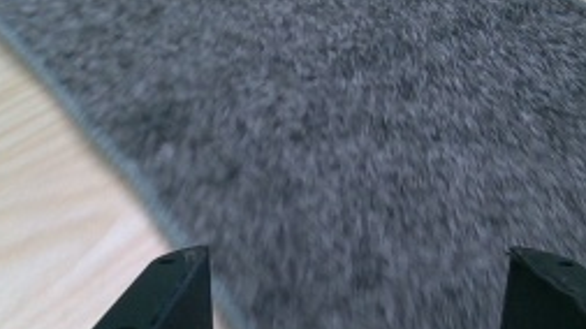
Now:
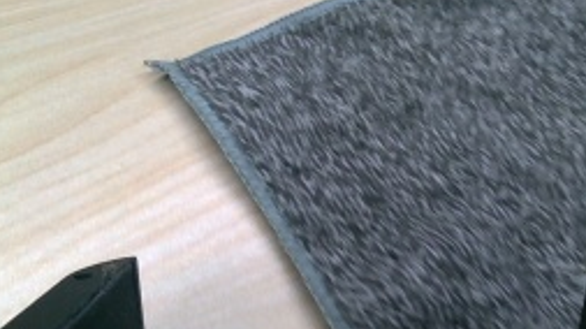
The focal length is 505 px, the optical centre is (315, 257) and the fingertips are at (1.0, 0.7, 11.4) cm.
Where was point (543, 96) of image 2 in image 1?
out of view
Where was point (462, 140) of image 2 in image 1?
[191, 23]
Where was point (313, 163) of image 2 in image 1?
[83, 48]
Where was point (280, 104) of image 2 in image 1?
[53, 15]
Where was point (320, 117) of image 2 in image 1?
[86, 20]
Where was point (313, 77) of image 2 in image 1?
[84, 0]
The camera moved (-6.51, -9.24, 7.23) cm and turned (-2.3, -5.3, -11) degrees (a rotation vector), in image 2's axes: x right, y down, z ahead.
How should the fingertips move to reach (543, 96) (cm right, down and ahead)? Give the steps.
Match in image 1: out of view, so can't triangulate
Depth by eye ≈ 19.2 cm
Right of the camera = (x - centre x) · depth / focal length = (543 - 315) · 19.2 / 505 = 8.7 cm
Down from the camera = (y - centre y) · depth / focal length = (96 - 257) · 19.2 / 505 = -6.1 cm
From the fingertips = (right, down, depth) - fingertips = (8.7, -6.1, 19.2) - (1.0, 0.7, 11.4) = (7.7, -6.8, 7.8) cm
Between the fingers? no
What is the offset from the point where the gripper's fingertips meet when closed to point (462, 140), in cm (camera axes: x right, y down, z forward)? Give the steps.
Match in image 1: (191, 23)
Lens distortion: small
Corrected for the turn = (191, 23) rotated by (2.3, 5.3, 11) degrees = (286, -14)
Parallax in x = 286 - 462 = -176 px
Pixels from centre = 286 - 315 = -29 px
Depth = (focal length · move right - pixels from centre · move ahead) / parallax = (505 · (-6.51) - (-29) · 7.23) / (-176) = (-3287.55 - (-209.67)) / (-176) = -3077.88 / (-176) = 17.5 cm
Right of the camera = (x - centre x) · depth / focal length = (462 - 315) · 17.5 / 505 = 5.1 cm
Down from the camera = (y - centre y) · depth / focal length = (140 - 257) · 17.5 / 505 = -4.1 cm
From the fingertips = (right, down, depth) - fingertips = (5.1, -4.1, 17.5) - (1.0, 0.7, 11.4) = (4.1, -4.8, 6.1) cm
Between the fingers? no
